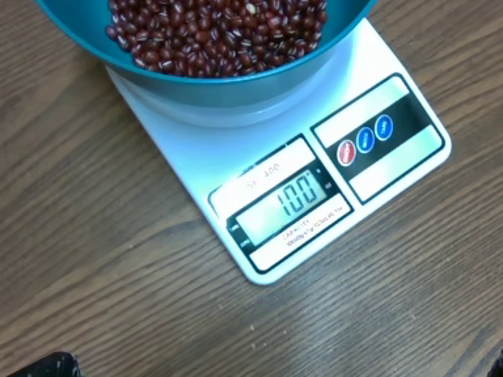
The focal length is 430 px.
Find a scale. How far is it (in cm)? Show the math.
Pixel: (292, 162)
Opposite edges: (183, 182), (385, 45)
Size in pixels = √((385 − 183)² + (182 − 45)²) = 244 px
Real size ≈ 15.0 cm
Distance = focal length × real size / size in pixels = 430 × 15.0 / 244 = 26.4 cm
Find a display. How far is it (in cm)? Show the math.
Pixel: (275, 212)
Opposite edges: (246, 232), (318, 182)
Size in pixels = √((318 − 246)² + (232 − 182)²) = 88 px
Real size ≈ 5.1 cm
Distance = focal length × real size / size in pixels = 430 × 5.1 / 88 = 24.9 cm
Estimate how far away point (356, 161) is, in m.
0.254
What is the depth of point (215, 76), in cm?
22.5
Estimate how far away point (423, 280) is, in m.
0.265
